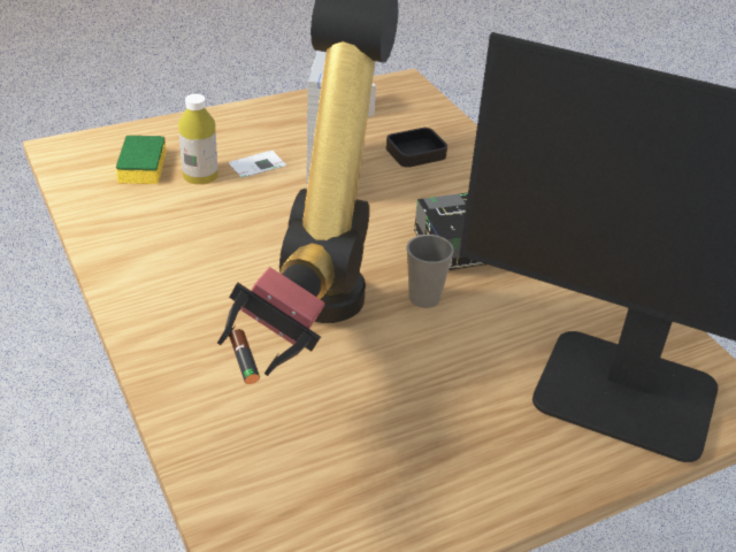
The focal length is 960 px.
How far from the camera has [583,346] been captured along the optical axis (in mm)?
1331

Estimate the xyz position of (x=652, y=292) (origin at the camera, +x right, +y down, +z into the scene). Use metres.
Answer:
(0.344, 0.020, 1.163)

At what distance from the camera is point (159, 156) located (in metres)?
1.613

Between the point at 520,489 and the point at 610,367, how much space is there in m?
0.251

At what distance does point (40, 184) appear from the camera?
1592 millimetres

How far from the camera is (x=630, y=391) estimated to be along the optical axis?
1268mm

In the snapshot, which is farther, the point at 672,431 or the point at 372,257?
the point at 372,257

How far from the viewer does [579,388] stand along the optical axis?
1.268 m

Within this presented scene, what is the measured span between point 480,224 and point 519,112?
17.0cm

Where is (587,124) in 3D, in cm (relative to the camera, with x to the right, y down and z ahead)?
(24.4, -16.9, 107.4)

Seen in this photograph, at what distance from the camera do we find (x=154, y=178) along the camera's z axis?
1.598 metres

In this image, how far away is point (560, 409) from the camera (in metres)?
1.236

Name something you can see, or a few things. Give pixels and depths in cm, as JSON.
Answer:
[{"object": "monitor", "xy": [612, 227], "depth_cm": 113.5}, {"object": "sponge", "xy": [140, 159], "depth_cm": 160.3}, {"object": "cup", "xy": [427, 273], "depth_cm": 134.4}, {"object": "bottle", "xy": [198, 143], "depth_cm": 156.2}]

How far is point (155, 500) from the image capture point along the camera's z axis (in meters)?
2.223

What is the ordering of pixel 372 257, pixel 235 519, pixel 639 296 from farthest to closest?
pixel 372 257, pixel 639 296, pixel 235 519

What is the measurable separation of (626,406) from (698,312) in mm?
169

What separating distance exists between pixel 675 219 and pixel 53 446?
173.1cm

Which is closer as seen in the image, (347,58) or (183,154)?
(347,58)
